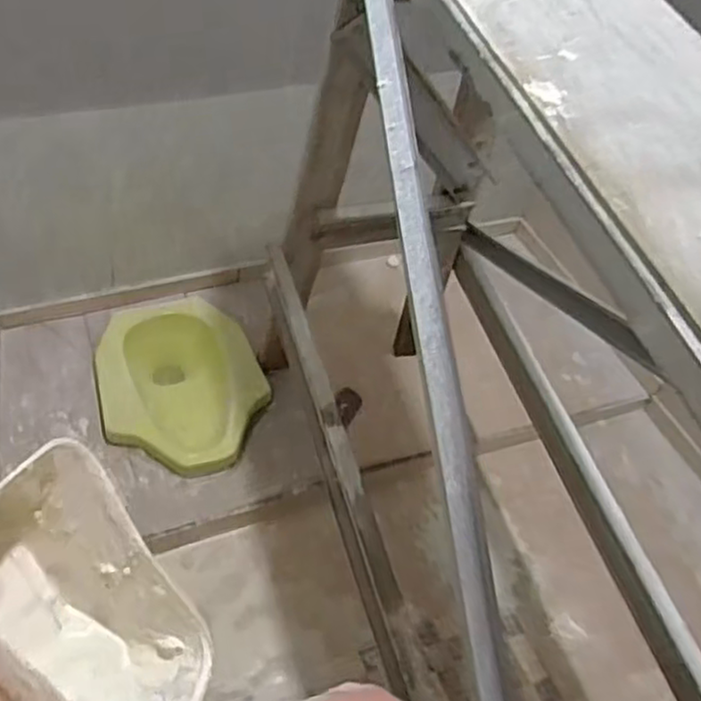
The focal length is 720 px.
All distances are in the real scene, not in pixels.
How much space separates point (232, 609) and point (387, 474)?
44.1cm

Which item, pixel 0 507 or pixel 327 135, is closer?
pixel 0 507

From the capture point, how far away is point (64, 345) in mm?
1616

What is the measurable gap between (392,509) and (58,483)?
49.77 inches

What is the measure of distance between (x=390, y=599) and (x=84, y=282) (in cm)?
110.6

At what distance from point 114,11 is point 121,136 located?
27.2 cm

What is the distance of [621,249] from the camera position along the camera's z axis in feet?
1.781

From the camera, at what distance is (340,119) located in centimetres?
105.2

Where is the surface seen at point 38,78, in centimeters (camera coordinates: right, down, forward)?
(-60.4, -52.6, 129.9)

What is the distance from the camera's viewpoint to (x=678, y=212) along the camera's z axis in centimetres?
55.9

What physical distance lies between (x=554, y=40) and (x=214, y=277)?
1261 millimetres

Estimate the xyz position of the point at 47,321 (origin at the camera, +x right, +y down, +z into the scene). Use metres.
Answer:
(-0.739, -0.071, 1.674)

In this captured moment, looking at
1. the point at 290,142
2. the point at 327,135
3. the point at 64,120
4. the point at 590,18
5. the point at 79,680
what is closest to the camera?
the point at 79,680

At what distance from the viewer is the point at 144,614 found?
1.444ft

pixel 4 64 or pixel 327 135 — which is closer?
pixel 327 135

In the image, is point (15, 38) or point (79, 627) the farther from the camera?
point (15, 38)

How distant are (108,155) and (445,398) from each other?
1062 millimetres

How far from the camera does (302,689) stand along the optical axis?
4.389 feet

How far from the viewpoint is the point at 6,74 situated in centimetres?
125.6

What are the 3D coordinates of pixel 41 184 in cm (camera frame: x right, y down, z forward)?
(-66.2, -35.6, 145.0)

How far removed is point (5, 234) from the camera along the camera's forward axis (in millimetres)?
1480

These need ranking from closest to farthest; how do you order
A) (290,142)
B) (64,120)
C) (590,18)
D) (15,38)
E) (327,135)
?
(590,18) → (327,135) → (15,38) → (64,120) → (290,142)

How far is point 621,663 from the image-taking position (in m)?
1.509
